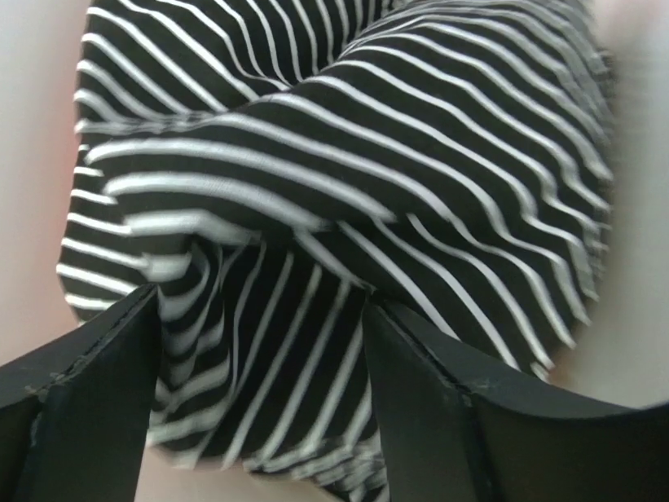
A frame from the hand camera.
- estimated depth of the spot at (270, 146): 12.4 cm
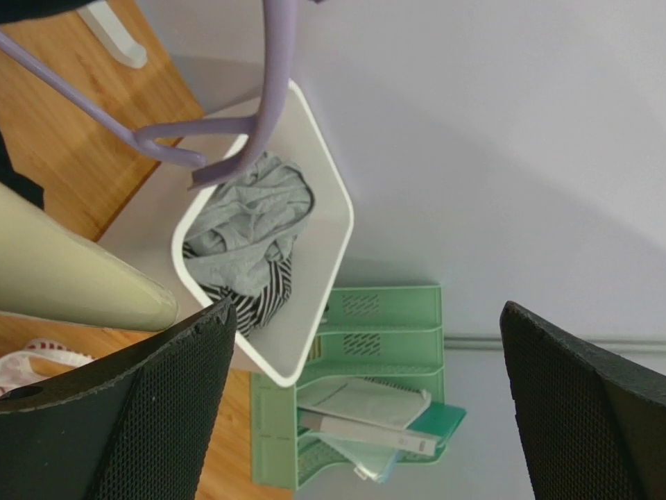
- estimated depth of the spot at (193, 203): 45.5 cm
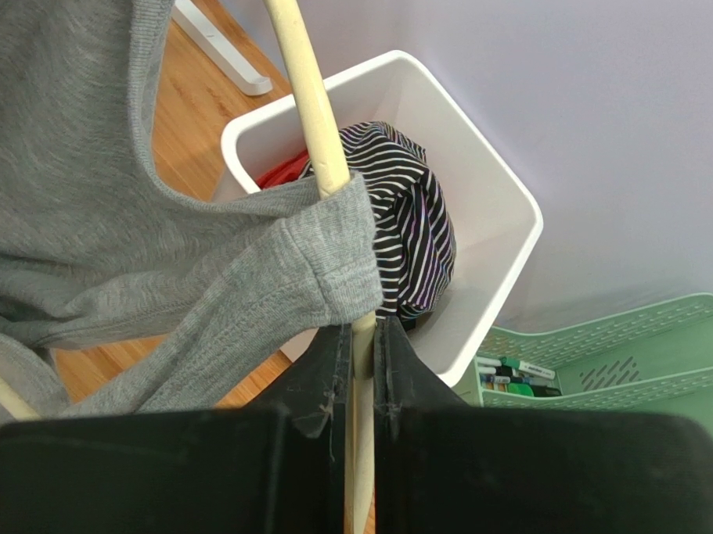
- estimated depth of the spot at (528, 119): 59.4 cm
